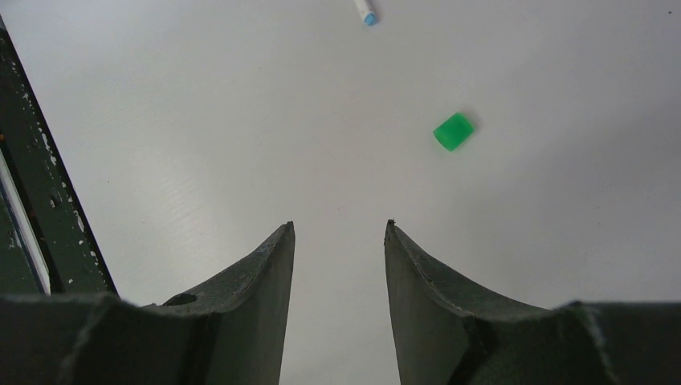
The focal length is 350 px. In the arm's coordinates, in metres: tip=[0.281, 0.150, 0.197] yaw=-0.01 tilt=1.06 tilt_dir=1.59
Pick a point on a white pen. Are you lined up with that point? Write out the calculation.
White pen: pixel (367, 19)
Spot straight below the gripper: (350, 242)
Offset right in the image ≈ 0.018 m
Offset up in the image ≈ 0.228 m
Image right, in the arm's axes = (cos(yaw), sin(yaw)) = (cos(-0.01), sin(-0.01)) = (1.000, -0.010)
Image up, in the arm's axes = (-sin(yaw), cos(yaw)) = (0.010, 1.000)
Move = offset right × image right + offset up × image up = 0.018 × (1.000, -0.010) + 0.228 × (0.010, 1.000) = (0.020, 0.228) m
New position = tip + move = (0.281, 0.150) + (0.020, 0.228) = (0.301, 0.378) m
Distance to move = √(0.020² + 0.228²) = 0.229 m
Lined up (within 0.02 m)? 0.229 ≥ 0.02, so no
